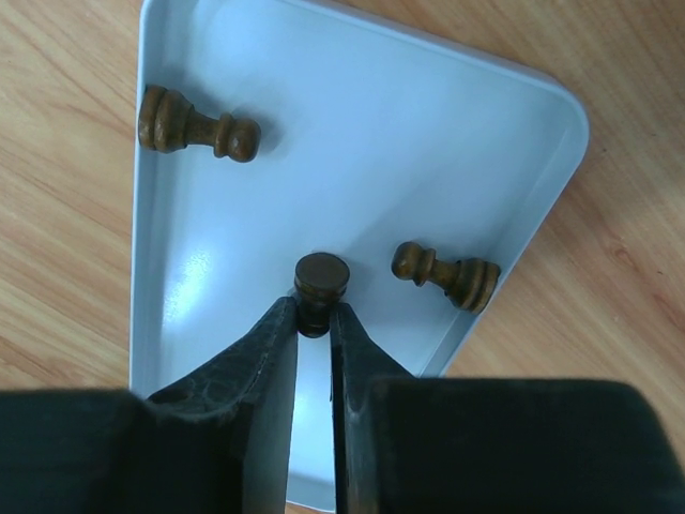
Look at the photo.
Input: Distance, the dark pawn at (x=322, y=277) to the white tray at (x=386, y=140) (mm)? Number only.
Output: 42
Input: Looking at this photo, what's the depth of the dark pawn at (x=322, y=277) (mm)? Number only.
Output: 131
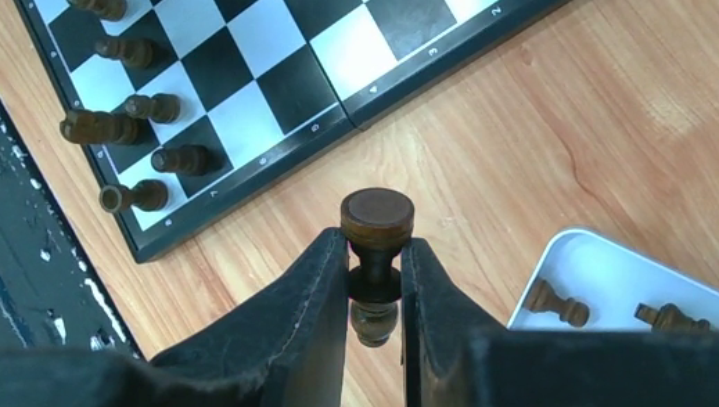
Input: Distance, the wooden table at (x=718, y=11) to point (x=87, y=164) (mm)? Number only.
Output: 329
Input: Looking at this photo, what's the depth of the wooden table at (x=718, y=11) (mm)? Number only.
Output: 228
